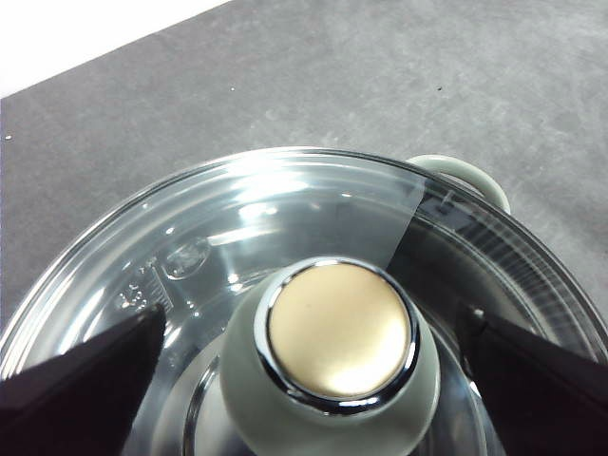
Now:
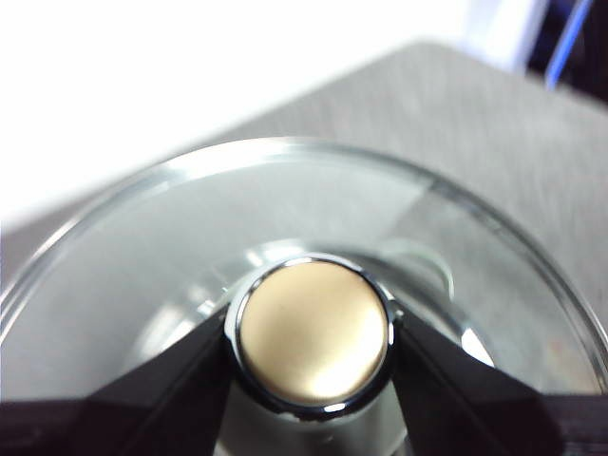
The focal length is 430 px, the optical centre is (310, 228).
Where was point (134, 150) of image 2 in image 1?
[59, 42]
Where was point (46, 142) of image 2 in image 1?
out of view
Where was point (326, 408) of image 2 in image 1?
moved
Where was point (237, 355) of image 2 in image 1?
on the gripper
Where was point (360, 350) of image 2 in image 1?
moved
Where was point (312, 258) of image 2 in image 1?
moved
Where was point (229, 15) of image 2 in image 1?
out of view
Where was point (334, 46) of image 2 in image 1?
out of view
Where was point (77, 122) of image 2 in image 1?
out of view
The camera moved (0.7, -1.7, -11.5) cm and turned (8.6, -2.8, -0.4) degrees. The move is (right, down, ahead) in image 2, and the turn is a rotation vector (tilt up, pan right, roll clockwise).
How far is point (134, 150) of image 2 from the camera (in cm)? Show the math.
Match in image 1: (59, 42)
Lens distortion: small
Corrected for the turn = (59, 42) rotated by (-8.6, 2.8, 0.4) degrees = (99, 117)
Shift in x = 99 - 134 = -35 px
Pixels from centre = 99 - 310 = -211 px
Depth = (focal length * move right - pixels from centre * move ahead) / shift = (430 * 0.7 - (-211) * (-11.5)) / (-35) = (301 - 2426.5) / (-35) = -2125.5 / (-35) = 60.7 cm
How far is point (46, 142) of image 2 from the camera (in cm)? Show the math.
Match in image 1: out of view, so can't triangulate
Depth by eye ≈ 51.3 cm
